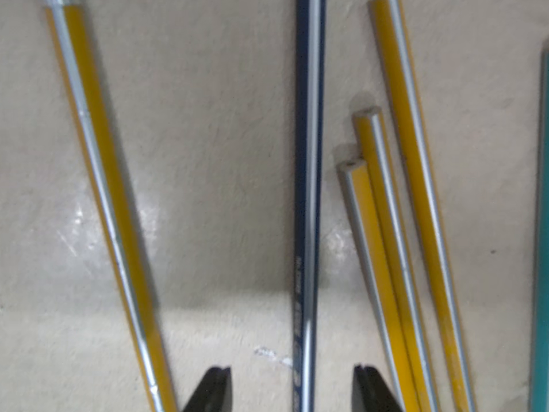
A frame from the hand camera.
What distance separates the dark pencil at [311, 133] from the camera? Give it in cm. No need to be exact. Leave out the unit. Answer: 9
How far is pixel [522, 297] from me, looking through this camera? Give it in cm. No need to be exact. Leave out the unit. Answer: 12
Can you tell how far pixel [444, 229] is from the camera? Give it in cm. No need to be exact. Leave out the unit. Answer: 11
